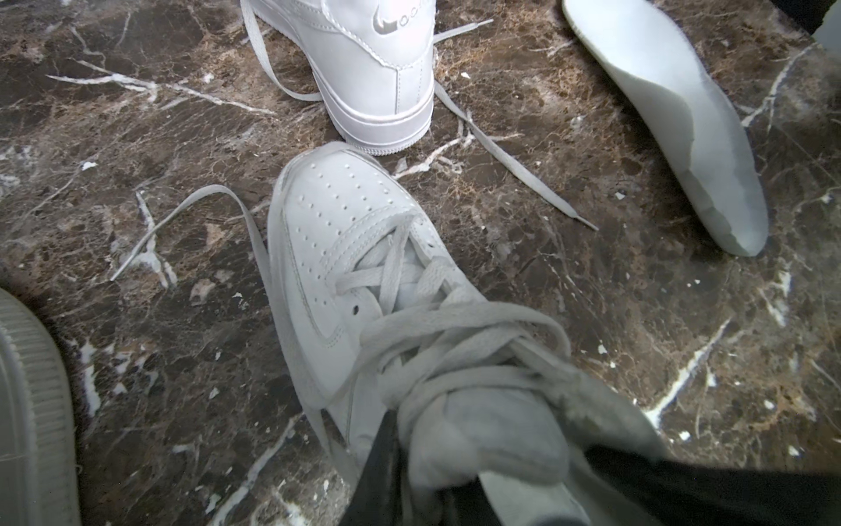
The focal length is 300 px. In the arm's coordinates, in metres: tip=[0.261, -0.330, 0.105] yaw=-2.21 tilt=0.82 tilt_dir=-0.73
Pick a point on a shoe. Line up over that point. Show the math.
Shoe: pixel (336, 227)
Where the gripper would land: (413, 422)
Offset right in the picture ≈ -0.033 m
Offset up in the picture ≈ 0.075 m
Picture right, in the arm's axes = (cos(yaw), sin(yaw)) = (cos(-2.21), sin(-2.21)) = (-0.597, -0.803)
Picture up, in the arm's axes = (-sin(yaw), cos(yaw)) = (0.803, -0.597)
Move = offset right × picture right + offset up × picture up = -0.033 × (-0.597, -0.803) + 0.075 × (0.803, -0.597) = (0.080, -0.018) m
Target = tip + move = (0.261, -0.330) + (0.080, -0.018) = (0.341, -0.348) m
Distance to move = √(0.080² + (-0.018)²) = 0.082 m
Lined up already (within 0.02 m)? 0.082 ≥ 0.02, so no
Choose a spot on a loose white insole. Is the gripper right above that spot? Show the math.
Loose white insole: pixel (659, 114)
Where the gripper would land: (413, 422)
Offset right in the picture ≈ 0.196 m
Offset up in the picture ≈ 0.186 m
Picture right, in the arm's axes = (cos(yaw), sin(yaw)) = (cos(-2.21), sin(-2.21)) = (-0.597, -0.803)
Picture up, in the arm's axes = (-sin(yaw), cos(yaw)) = (0.803, -0.597)
Move = offset right × picture right + offset up × picture up = 0.196 × (-0.597, -0.803) + 0.186 × (0.803, -0.597) = (0.032, -0.268) m
Target = tip + move = (0.261, -0.330) + (0.032, -0.268) = (0.293, -0.598) m
Distance to move = √(0.032² + (-0.268)²) = 0.270 m
Lined up (within 0.02 m)? 0.270 ≥ 0.02, so no
